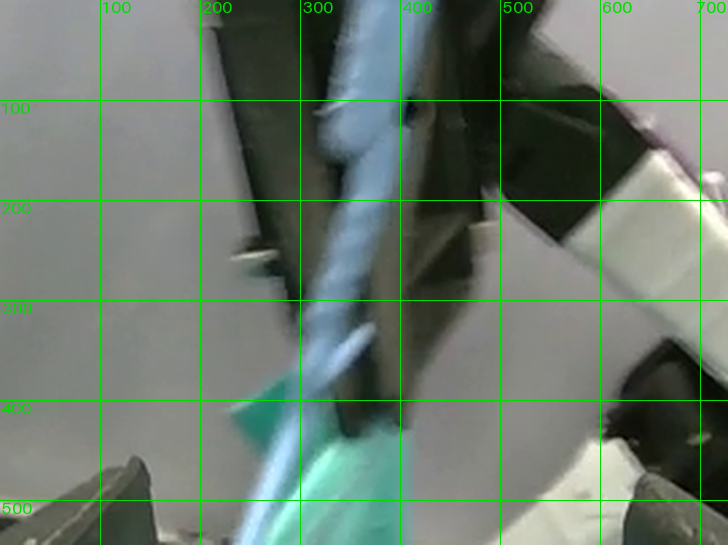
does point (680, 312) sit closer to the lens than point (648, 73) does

yes

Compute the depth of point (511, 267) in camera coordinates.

Roughly 83 cm from the viewpoint.

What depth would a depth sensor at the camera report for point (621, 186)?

Point (621, 186) sits about 43 cm away.

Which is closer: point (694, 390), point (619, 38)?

Point (694, 390), it seems.

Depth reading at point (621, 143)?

Maybe 42 cm.

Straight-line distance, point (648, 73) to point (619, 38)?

It's about 4 cm.

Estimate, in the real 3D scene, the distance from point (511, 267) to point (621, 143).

roughly 41 cm

